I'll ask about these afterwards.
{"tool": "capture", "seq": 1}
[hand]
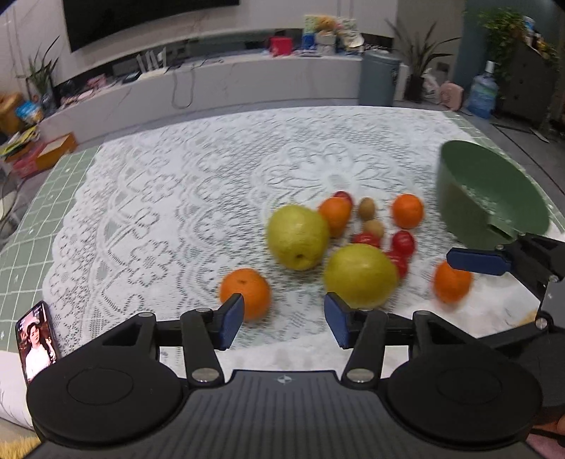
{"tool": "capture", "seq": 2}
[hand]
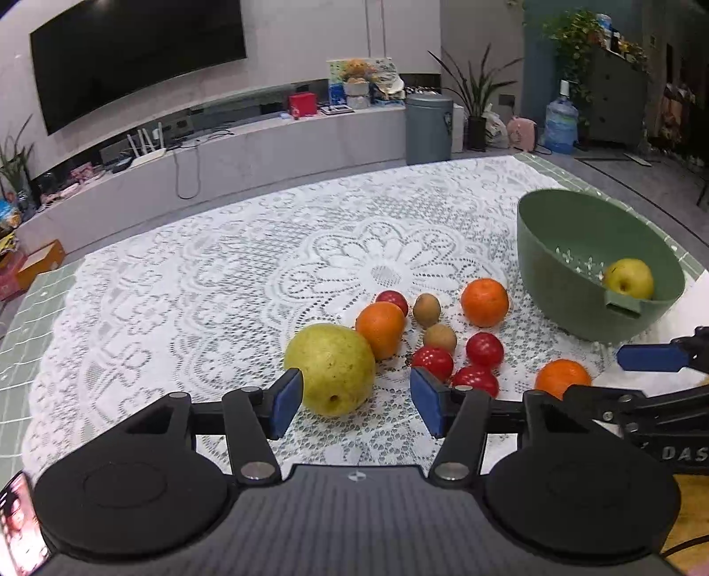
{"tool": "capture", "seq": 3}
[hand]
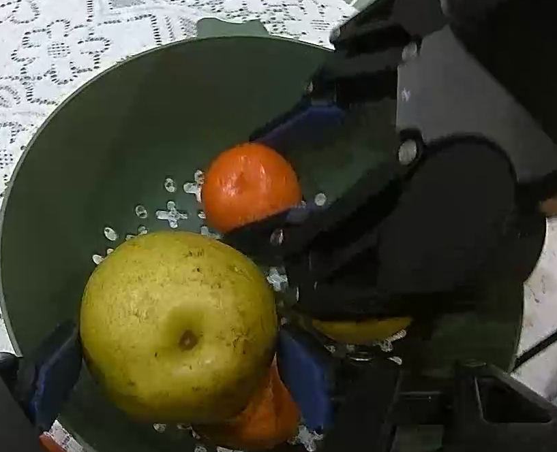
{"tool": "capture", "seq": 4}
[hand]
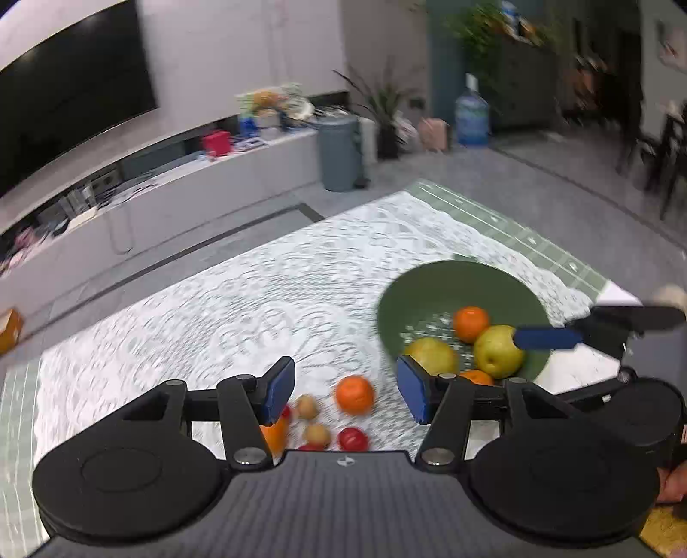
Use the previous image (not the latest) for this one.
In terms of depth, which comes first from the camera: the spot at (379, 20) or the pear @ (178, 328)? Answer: the pear @ (178, 328)
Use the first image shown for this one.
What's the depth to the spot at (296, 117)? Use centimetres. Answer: roughly 51.5 cm
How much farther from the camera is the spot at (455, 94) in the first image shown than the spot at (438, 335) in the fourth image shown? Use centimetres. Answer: 123.9 cm
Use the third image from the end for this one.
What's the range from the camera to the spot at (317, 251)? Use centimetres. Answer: roughly 39.0 cm
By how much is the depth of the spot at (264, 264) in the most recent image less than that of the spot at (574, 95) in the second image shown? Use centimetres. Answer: 125.8 cm
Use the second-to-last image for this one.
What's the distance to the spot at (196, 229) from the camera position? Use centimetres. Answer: roughly 25.8 cm
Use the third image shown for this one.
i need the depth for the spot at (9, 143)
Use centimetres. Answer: roughly 26.1 cm
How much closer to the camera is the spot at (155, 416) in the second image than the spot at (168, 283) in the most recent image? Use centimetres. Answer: 119.8 cm
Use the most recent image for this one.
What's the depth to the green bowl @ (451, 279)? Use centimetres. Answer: roughly 39.2 cm
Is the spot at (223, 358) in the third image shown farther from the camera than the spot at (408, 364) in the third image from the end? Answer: no
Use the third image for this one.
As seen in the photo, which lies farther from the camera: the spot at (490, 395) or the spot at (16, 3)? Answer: the spot at (16, 3)
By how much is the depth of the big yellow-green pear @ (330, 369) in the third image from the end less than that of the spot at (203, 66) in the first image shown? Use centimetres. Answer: 113.0 cm
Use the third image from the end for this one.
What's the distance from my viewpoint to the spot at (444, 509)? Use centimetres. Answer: roughly 4.9 cm
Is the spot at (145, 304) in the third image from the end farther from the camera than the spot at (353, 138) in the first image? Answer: no
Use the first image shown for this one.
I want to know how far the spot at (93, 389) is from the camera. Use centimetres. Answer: roughly 4.4 cm
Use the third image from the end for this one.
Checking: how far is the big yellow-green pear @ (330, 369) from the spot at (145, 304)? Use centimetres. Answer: roughly 27.7 cm
